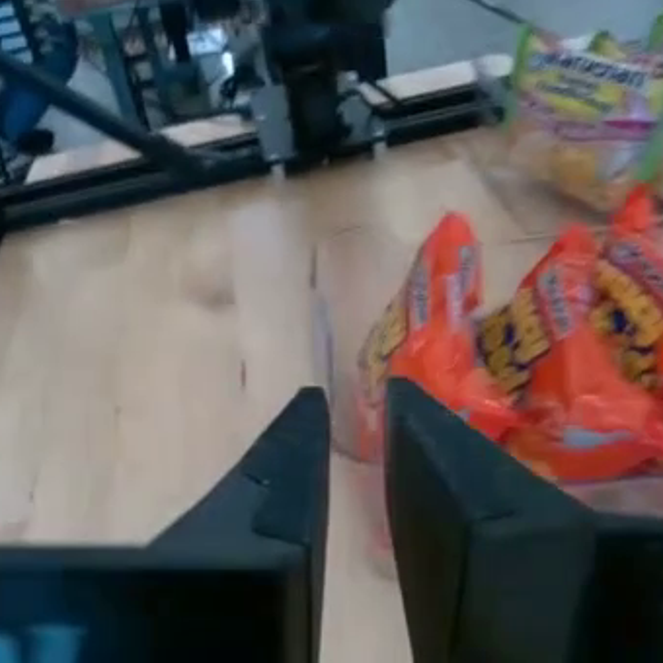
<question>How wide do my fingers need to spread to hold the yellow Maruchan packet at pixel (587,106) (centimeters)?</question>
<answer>11 cm</answer>
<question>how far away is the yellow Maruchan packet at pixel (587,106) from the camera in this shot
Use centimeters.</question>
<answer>46 cm</answer>
